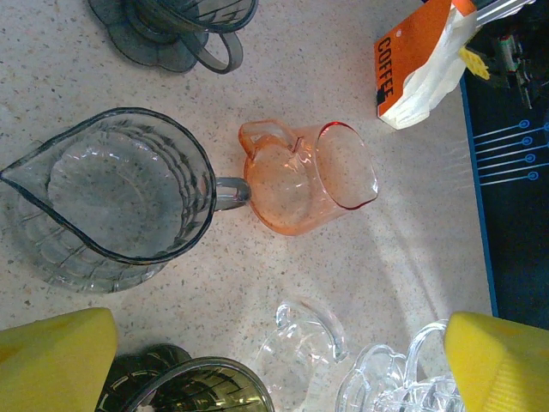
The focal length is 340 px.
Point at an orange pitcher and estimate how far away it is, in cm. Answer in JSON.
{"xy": [310, 175], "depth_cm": 26.1}
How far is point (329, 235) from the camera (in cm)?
38.0
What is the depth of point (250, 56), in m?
0.344
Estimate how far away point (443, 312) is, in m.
0.527
